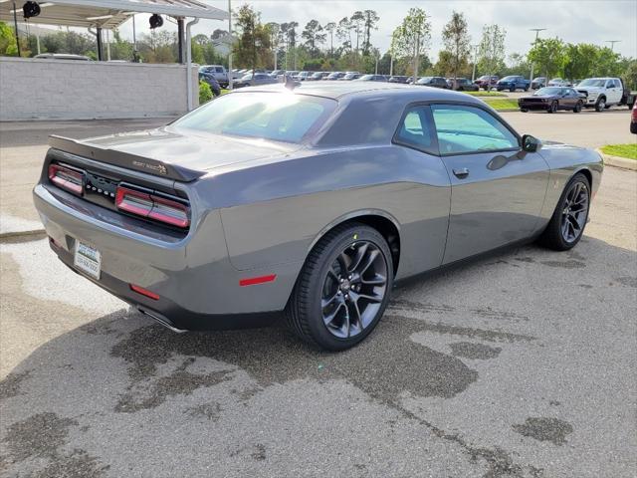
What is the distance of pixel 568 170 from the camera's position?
5.07m

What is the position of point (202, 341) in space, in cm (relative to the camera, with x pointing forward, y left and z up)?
(349, 69, -61)

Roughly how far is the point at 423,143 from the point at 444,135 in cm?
27

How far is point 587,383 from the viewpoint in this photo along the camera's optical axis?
3.13 metres

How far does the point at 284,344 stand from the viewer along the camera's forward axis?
3.48m

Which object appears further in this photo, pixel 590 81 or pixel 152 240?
pixel 590 81

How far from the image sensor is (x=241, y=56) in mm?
41719

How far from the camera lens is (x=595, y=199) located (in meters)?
7.85

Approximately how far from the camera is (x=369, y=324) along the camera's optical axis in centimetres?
351

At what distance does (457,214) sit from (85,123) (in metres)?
13.4

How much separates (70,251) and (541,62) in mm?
52089

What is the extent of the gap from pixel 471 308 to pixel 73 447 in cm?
267

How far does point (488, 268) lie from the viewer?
492 cm

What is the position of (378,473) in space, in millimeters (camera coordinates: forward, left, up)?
(2373, -243, -948)

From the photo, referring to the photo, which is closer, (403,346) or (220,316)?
(220,316)

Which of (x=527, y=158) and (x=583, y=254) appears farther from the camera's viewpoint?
(x=583, y=254)

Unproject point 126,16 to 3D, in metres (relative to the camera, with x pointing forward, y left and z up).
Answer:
(19.33, 6.31, 7.32)

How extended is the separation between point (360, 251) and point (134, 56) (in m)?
22.2

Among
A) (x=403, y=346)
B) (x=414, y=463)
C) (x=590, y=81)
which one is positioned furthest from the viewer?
(x=590, y=81)

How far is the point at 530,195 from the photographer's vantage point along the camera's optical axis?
4.64 meters

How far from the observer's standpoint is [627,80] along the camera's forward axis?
64625 millimetres

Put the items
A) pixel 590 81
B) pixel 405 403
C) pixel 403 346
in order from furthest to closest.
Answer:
pixel 590 81 > pixel 403 346 > pixel 405 403

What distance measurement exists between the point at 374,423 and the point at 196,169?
1430 mm
